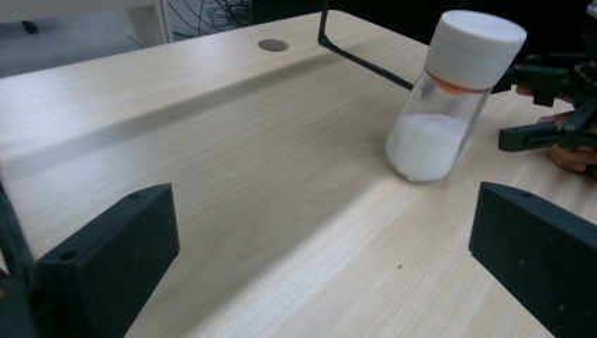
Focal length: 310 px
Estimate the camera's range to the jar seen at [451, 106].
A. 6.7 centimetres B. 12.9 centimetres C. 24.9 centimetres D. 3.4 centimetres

C.

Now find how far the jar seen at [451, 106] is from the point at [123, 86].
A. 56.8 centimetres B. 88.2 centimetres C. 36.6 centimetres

C.

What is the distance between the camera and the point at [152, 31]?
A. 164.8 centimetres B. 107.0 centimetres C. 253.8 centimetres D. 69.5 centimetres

A.

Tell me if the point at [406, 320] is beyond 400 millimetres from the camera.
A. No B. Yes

A.

